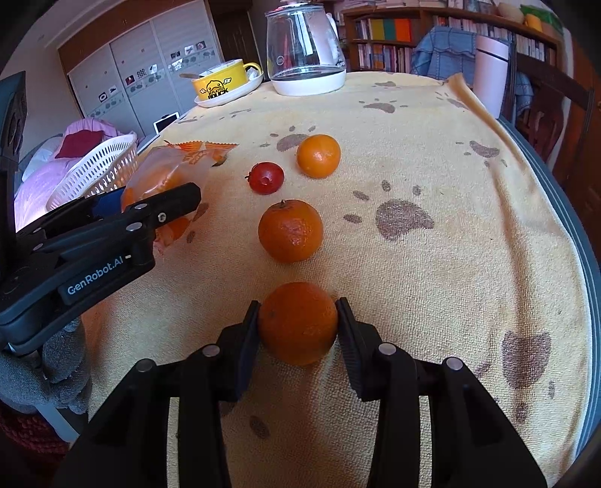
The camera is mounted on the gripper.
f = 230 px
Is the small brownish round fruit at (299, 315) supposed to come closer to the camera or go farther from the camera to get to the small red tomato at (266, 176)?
Farther.
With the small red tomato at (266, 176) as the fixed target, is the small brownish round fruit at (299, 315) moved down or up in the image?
Up.
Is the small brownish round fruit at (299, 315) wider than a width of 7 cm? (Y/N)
N.
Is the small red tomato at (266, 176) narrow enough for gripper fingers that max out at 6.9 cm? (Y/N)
Y.
